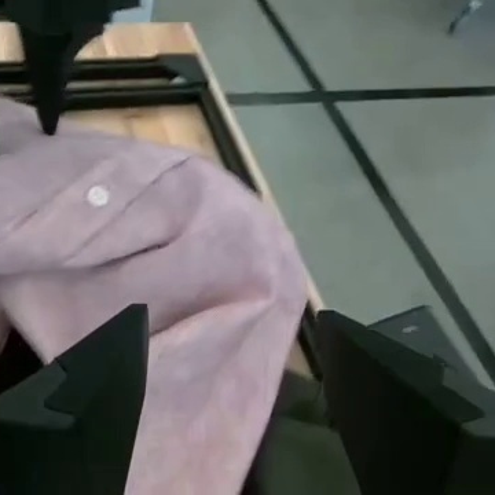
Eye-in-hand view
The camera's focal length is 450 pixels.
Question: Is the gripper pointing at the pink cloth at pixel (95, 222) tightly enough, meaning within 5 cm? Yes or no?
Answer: No

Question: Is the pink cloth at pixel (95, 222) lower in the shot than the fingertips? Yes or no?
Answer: No

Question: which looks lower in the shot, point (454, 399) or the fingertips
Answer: Point (454, 399)

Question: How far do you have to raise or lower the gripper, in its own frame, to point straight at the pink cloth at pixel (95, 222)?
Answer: 2.1 cm down

